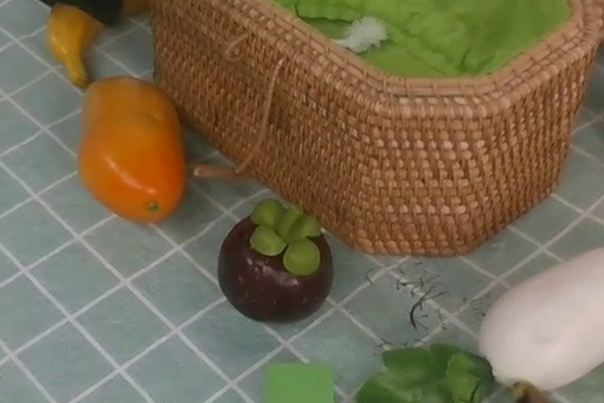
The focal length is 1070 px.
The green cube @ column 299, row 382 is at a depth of 21 inches.
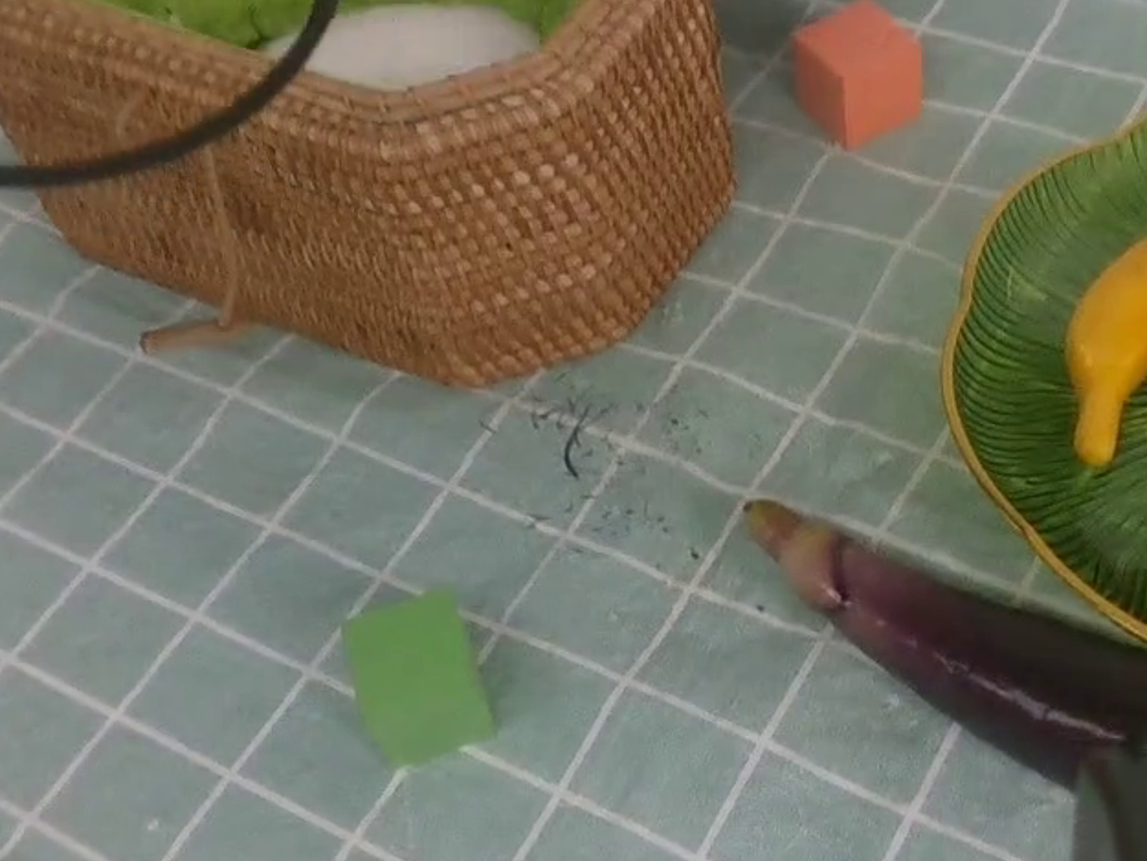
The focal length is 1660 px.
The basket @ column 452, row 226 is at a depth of 21 inches.
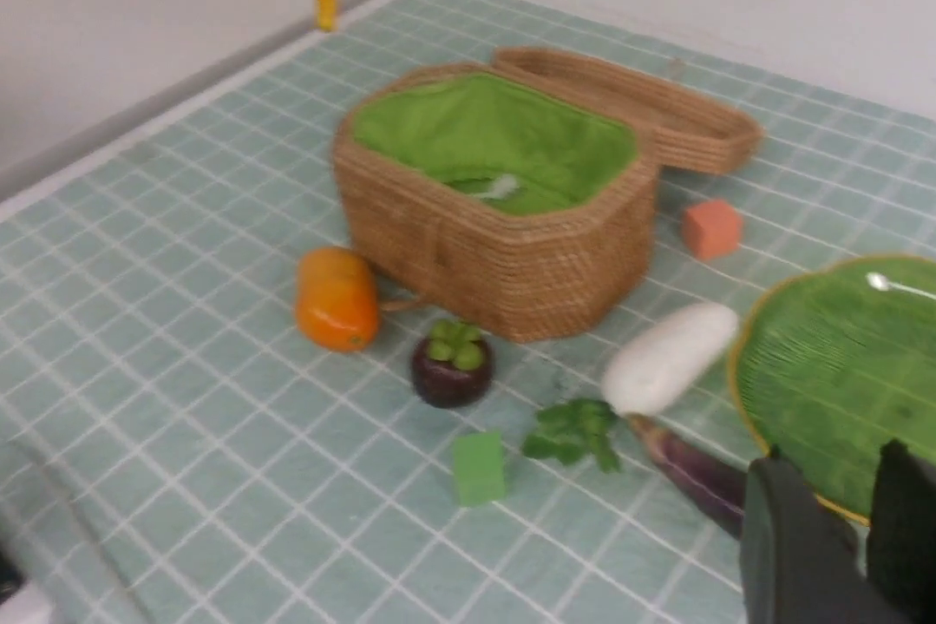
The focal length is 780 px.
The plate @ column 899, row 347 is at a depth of 24 inches.
